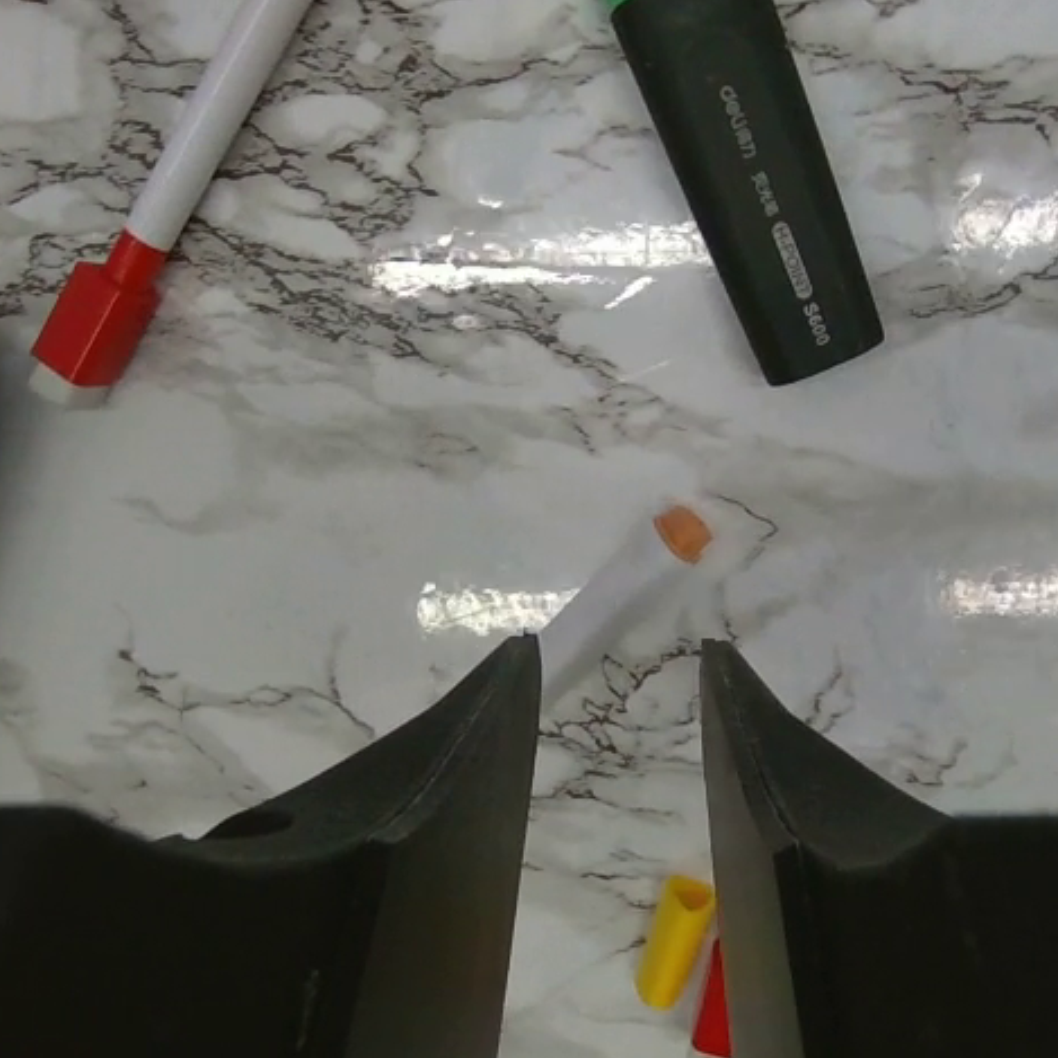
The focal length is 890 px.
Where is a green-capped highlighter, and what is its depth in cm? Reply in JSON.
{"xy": [709, 57], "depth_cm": 15.2}
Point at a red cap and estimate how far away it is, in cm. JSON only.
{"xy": [102, 312], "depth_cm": 17.9}
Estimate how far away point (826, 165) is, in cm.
16.0
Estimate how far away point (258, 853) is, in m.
0.061
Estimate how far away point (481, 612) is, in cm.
19.9
